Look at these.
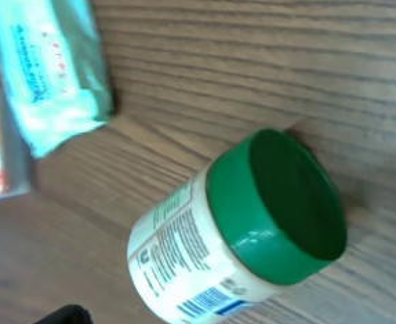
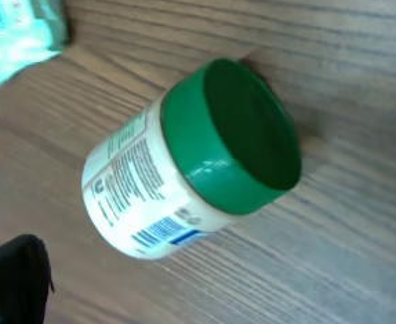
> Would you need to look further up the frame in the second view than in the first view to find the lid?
Yes.
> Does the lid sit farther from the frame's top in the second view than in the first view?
No.
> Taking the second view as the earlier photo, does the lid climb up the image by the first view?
No.
